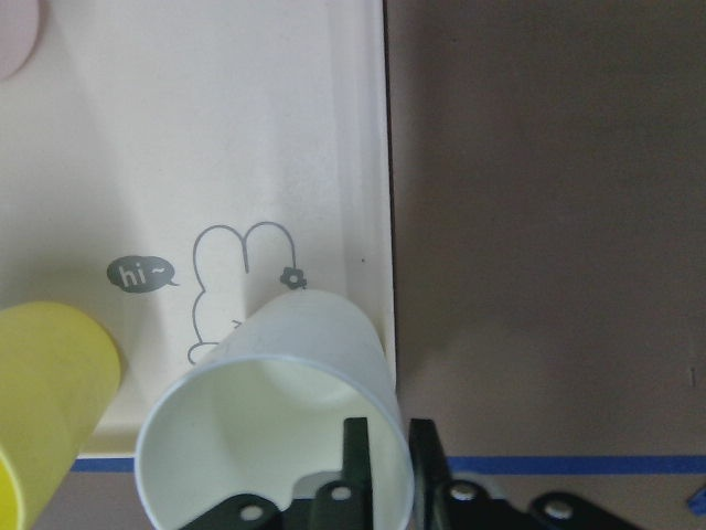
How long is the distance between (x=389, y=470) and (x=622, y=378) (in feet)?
0.469

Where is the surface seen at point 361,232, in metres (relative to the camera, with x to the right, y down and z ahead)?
(0.002, -0.014, 0.203)

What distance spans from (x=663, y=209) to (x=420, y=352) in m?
0.112

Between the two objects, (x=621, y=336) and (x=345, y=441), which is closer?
(x=345, y=441)

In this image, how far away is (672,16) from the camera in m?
0.179

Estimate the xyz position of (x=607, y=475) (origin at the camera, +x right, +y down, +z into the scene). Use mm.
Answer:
(116, 96, 235)

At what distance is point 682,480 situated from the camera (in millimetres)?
235

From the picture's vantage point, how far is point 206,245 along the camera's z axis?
0.683 feet

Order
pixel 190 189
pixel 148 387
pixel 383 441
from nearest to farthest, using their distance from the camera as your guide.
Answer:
pixel 383 441 → pixel 190 189 → pixel 148 387

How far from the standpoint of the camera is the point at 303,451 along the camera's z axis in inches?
7.93

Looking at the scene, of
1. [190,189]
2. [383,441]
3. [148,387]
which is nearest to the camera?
[383,441]

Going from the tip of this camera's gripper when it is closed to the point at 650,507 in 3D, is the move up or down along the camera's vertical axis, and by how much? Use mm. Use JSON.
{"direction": "down", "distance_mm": 56}

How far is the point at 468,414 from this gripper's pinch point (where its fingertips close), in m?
0.079

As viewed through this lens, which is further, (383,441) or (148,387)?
(148,387)

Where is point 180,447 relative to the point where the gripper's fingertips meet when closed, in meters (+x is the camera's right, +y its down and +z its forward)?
(-0.070, 0.002, 0.007)

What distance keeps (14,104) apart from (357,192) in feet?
0.442

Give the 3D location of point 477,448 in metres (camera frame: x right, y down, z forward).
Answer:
(0.055, 0.083, 0.234)

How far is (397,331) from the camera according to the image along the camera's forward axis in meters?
0.218

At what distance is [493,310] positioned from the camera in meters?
0.214

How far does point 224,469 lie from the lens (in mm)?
180

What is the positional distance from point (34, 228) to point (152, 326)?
61 mm

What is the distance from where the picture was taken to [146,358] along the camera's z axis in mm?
224

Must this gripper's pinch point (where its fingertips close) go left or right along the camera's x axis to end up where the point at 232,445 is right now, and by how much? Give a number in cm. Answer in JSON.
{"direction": "left", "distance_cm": 5.8}

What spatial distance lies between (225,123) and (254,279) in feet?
0.206

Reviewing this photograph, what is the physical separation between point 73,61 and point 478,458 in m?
0.234

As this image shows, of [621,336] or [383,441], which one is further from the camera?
[621,336]

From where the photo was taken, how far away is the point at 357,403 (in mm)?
218
